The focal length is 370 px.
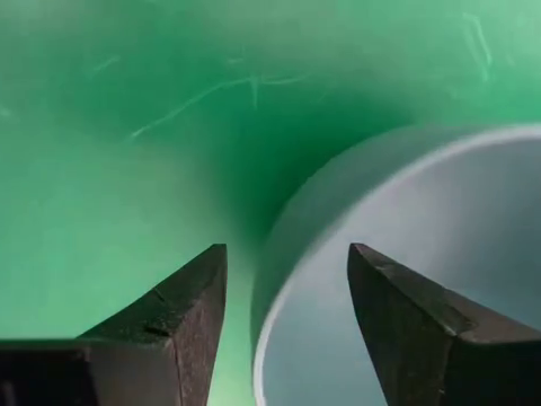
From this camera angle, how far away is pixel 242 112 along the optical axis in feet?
0.534

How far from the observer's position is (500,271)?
0.188 meters

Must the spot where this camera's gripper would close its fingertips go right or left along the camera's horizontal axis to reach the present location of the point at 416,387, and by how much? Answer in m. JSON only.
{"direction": "right", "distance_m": 0.021}

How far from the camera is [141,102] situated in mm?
153

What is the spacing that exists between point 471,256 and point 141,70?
0.186 meters

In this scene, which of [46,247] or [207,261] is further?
[46,247]

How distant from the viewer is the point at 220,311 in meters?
0.094

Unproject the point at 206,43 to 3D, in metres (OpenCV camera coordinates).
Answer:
(-0.026, -0.065, 0.148)

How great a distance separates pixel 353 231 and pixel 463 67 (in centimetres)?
9.4

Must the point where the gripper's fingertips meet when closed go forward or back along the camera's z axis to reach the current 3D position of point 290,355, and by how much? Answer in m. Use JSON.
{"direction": "forward", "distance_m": 0.053}

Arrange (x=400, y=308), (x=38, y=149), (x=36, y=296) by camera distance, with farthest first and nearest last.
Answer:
(x=36, y=296) > (x=38, y=149) > (x=400, y=308)

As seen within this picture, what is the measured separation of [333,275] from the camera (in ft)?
0.619

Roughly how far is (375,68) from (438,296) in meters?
0.121

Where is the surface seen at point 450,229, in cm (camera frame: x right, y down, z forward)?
(9.5, 1.4, 19.4)

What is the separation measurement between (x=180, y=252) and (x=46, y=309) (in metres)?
0.077

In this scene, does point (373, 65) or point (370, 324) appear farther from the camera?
point (373, 65)

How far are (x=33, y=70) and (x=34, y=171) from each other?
0.140 ft

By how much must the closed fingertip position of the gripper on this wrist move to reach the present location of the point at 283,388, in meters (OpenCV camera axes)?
(-0.003, 0.057, 0.039)

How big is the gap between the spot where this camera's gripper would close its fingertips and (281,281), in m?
0.011

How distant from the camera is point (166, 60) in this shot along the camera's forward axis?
14.8 cm

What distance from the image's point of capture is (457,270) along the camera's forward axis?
7.90 inches

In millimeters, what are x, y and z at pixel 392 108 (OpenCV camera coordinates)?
(58, -45, 175)

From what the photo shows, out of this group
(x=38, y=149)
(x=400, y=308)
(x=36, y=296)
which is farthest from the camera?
(x=36, y=296)

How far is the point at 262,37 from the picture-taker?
151 millimetres

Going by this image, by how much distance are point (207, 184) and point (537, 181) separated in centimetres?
14.2

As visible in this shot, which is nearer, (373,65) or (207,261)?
(207,261)

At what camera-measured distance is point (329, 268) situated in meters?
0.187
